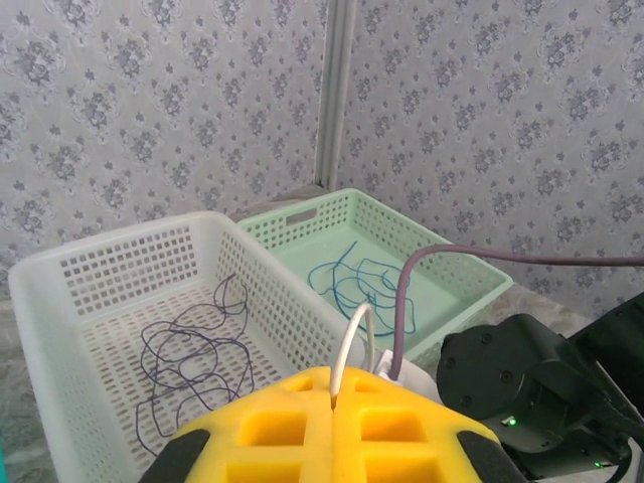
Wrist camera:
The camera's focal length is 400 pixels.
Prompt: Can you estimate how far the spot at pixel (198,362) is from the spot at pixel (494,196)?
A) 58.0cm
B) 113.7cm
C) 223.0cm
Response: A) 58.0cm

Prompt: Check if the spot at pixel (483,117) is closer to camera than the spot at pixel (198,362).
A) Yes
B) No
Response: B) No

Prompt: depth from camera for the spot at pixel (77,356)
A) 72.4cm
B) 27.4cm
C) 16.9cm
D) 44.6cm
Response: D) 44.6cm

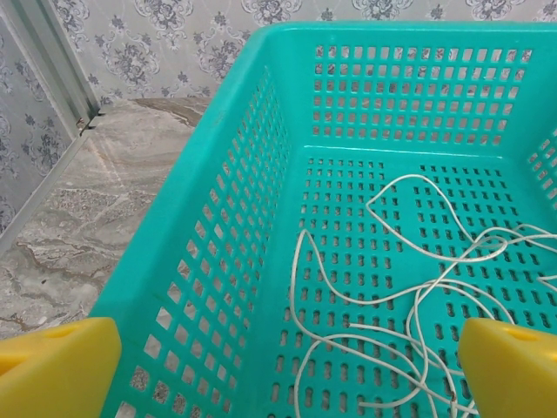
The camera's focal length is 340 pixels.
Prompt: Can you estimate how far the spot at pixel (30,187) is from the spot at pixel (78,350)?
A) 19.8cm
B) 37.7cm
C) 5.5cm
D) 10.4cm
Response: B) 37.7cm

Prompt: Check if the spot at pixel (60,393) is closer to camera than the spot at pixel (30,187).
A) No
B) Yes
Response: B) Yes

Prompt: depth from camera for the spot at pixel (31,224)
A) 15.7cm
B) 27.7cm
C) 8.9cm
Response: B) 27.7cm

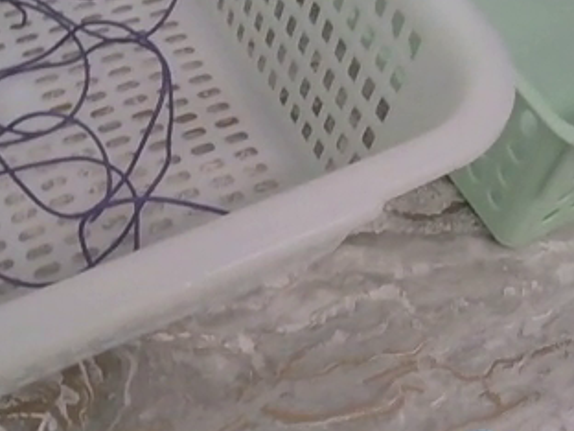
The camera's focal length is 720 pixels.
Prompt: Can you estimate how far the spot at pixel (385,139) is from the spot at pixel (306,8)?
A) 6.4cm
B) 11.2cm
Response: A) 6.4cm

Prompt: Check if the spot at pixel (573,376) is closer to camera than the spot at pixel (10,356).
A) Yes
B) No
Response: B) No

Prompt: depth from camera for the spot at pixel (431,43)
A) 58.3cm
B) 22.8cm
C) 14.3cm
D) 36.5cm
Response: B) 22.8cm

